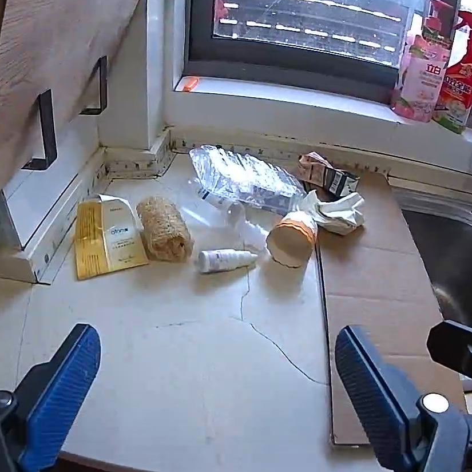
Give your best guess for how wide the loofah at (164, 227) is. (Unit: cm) About 5.5cm.
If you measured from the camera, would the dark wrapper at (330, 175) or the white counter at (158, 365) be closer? The white counter is the nearer one.
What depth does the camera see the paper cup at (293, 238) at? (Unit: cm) It's 41.6cm away.
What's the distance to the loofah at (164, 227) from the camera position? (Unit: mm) 411mm.
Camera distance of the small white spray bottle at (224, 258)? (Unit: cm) 41.3cm, roughly.
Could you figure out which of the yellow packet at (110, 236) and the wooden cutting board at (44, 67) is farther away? The yellow packet.
